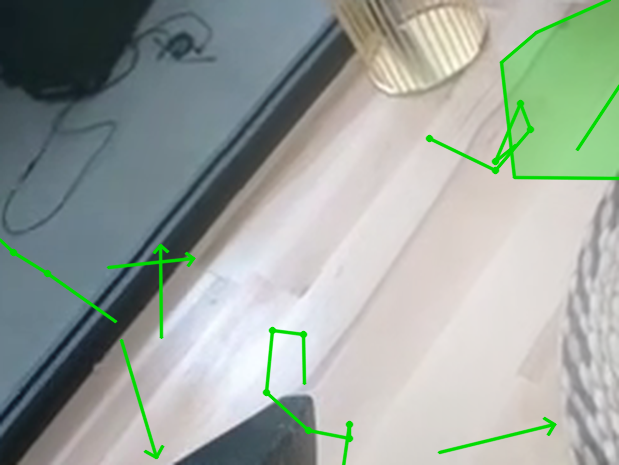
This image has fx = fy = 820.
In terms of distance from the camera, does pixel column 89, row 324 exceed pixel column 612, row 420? yes
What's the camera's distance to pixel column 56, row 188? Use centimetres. I'd say 231.8 cm.
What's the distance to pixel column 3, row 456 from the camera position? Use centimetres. Somewhere near 46.6 cm.
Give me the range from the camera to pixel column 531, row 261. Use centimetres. 37.2 cm from the camera.
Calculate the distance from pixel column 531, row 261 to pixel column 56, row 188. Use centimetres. I'd say 209.4 cm.
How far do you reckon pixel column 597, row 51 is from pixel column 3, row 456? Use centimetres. About 39.0 cm, straight-line.
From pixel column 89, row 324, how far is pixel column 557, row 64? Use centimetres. Close to 30.0 cm.
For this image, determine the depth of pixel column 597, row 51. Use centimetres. About 43.3 cm.
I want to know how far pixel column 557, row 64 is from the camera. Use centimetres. Maybe 44.4 cm.
